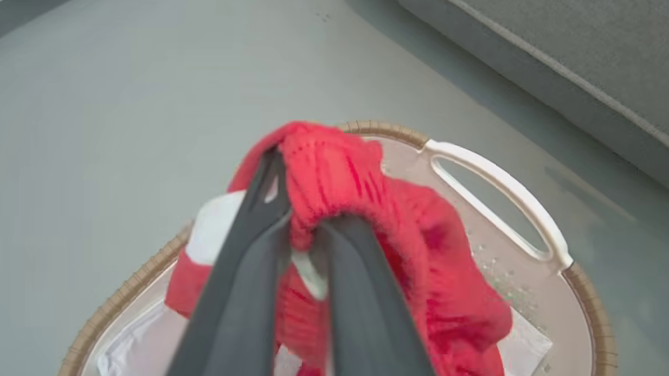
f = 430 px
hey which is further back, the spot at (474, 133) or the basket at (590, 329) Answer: the spot at (474, 133)
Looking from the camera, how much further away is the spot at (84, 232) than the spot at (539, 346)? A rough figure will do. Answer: 8 centimeters
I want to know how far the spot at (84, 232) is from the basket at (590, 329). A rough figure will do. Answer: 41 centimeters
